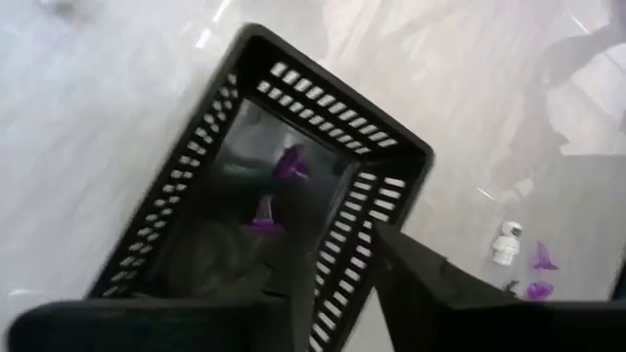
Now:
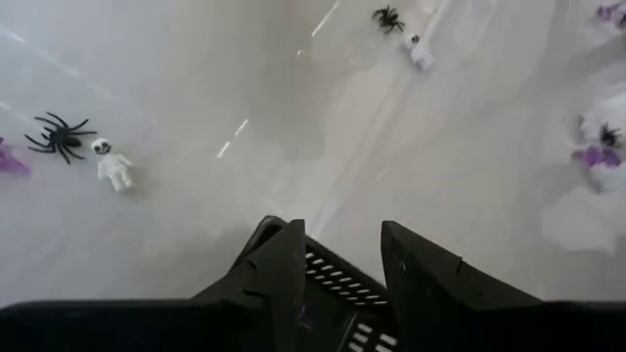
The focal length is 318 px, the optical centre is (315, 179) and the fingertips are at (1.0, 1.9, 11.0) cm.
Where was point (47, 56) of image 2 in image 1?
out of view
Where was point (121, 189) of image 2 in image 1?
[53, 3]
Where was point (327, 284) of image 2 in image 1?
[324, 128]
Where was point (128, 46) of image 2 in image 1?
out of view
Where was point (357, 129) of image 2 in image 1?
out of view
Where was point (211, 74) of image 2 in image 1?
out of view
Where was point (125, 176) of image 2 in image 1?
out of view
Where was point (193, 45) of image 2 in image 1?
out of view
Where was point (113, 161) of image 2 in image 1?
out of view
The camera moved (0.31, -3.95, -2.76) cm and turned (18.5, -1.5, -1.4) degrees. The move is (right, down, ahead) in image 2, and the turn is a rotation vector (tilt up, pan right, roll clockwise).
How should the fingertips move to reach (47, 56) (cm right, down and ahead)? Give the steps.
Same point in image 1: out of view, so can't triangulate
Depth: about 20.1 cm
Right of the camera: about -17.2 cm
Down from the camera: about -7.9 cm
From the fingertips = (right, down, depth) - fingertips = (-17.2, -7.9, 20.1) - (1.0, 1.9, 11.0) = (-18.2, -9.8, 9.1) cm
Between the fingers? no
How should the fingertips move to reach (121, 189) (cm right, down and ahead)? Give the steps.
Same point in image 1: (53, 3)
Lens distortion: small
With the camera's turn undone = (53, 3) rotated by (-18.5, 1.5, 1.4) degrees = (97, 117)
Parallax in y = 117 - 189 = -72 px
Pixels from centre = 117 - 179 = -62 px
Depth = (focal length * move down - pixels from centre * move ahead) / parallax = (318 * (-3.95) - (-62) * (-2.76)) / (-72) = (-1256.1 - 171.12) / (-72) = -1427.22 / (-72) = 19.8 cm
Right of the camera: about -12.2 cm
Down from the camera: about 0.6 cm
From the fingertips = (right, down, depth) - fingertips = (-12.2, 0.6, 19.8) - (1.0, 1.9, 11.0) = (-13.2, -1.3, 8.8) cm
Between the fingers? no
